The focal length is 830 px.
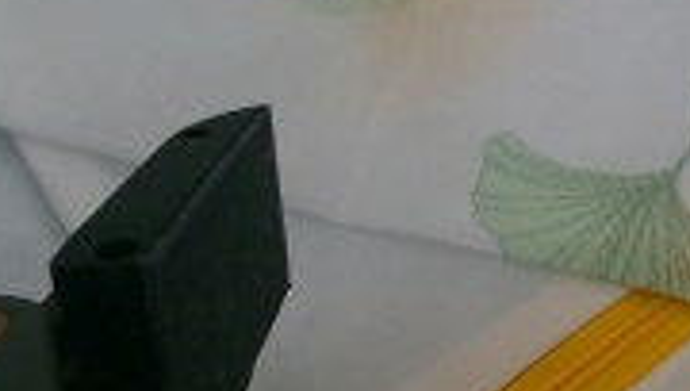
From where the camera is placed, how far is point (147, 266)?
0.070 metres

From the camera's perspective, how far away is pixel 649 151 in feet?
0.488

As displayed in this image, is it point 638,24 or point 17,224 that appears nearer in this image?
point 17,224

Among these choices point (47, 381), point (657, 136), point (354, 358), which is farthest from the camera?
point (657, 136)

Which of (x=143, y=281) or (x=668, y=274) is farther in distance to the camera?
(x=668, y=274)

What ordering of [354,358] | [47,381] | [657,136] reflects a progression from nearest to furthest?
[47,381] < [354,358] < [657,136]

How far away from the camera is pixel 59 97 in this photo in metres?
0.156

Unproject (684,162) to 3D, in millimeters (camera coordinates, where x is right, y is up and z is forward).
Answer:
(63, 6, 147)

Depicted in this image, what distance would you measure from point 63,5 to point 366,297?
8.4cm

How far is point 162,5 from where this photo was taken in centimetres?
16.7

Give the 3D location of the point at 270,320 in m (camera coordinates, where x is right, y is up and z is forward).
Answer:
(-0.008, -0.014, 0.098)

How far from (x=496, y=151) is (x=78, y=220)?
0.071m

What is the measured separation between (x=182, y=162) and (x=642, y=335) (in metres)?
0.082

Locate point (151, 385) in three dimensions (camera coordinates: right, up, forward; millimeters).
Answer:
(-16, -16, 73)

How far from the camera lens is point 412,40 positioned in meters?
0.162

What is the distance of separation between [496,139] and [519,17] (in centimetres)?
3.1

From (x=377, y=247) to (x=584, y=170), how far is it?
4.1 centimetres

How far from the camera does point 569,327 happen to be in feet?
0.433

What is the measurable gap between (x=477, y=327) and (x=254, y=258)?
0.170 feet

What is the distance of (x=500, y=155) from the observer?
0.149m

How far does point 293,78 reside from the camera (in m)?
0.158

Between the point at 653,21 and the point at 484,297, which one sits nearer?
the point at 484,297

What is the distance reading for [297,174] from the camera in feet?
0.482
